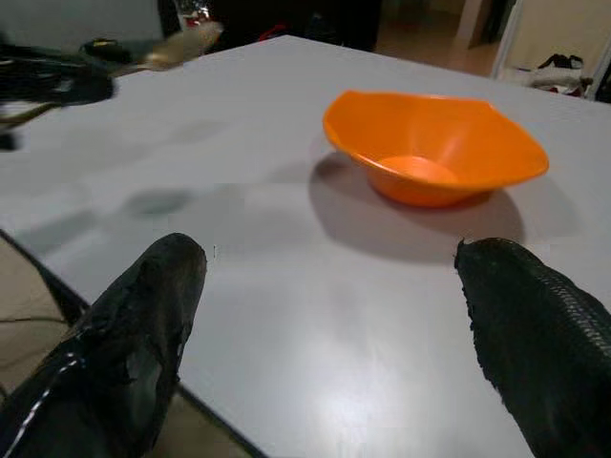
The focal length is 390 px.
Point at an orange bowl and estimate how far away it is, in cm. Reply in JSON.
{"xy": [435, 142], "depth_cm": 37.8}
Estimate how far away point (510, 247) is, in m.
0.086
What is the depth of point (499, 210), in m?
0.327
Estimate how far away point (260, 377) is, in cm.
20.6
